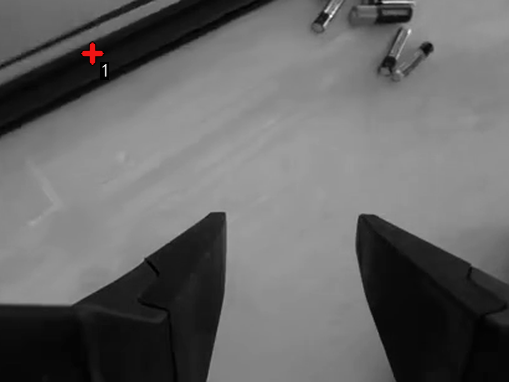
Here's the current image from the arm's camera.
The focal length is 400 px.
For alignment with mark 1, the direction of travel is left.
